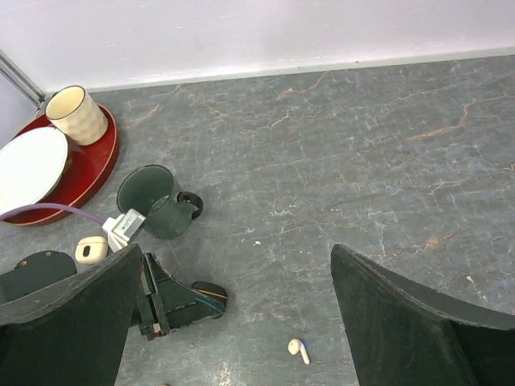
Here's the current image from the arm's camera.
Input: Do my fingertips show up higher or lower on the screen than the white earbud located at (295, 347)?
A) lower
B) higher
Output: B
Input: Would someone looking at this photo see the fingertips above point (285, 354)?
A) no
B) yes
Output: B
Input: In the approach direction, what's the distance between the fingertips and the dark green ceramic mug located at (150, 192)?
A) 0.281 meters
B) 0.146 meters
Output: A
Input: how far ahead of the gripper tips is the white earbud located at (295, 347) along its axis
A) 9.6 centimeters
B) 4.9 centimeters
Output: B
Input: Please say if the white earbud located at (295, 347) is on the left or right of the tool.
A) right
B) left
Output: A
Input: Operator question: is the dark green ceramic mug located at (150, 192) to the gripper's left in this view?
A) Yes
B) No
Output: A
